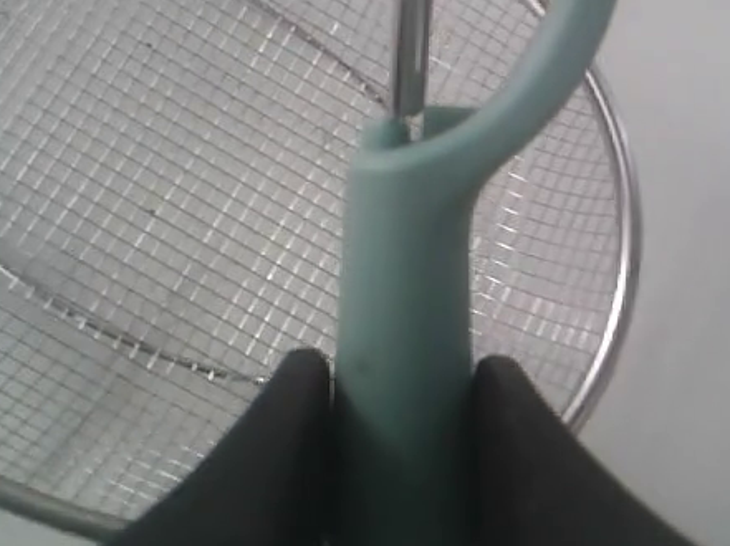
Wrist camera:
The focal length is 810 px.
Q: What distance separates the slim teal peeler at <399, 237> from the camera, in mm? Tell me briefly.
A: 103 mm from the camera.
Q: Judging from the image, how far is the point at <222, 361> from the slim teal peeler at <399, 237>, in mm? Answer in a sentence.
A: That's roughly 189 mm.
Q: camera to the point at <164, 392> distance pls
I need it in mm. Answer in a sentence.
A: That's 277 mm.
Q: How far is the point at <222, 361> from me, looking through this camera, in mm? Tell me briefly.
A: Roughly 281 mm.
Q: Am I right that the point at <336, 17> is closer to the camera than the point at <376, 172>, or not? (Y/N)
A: N
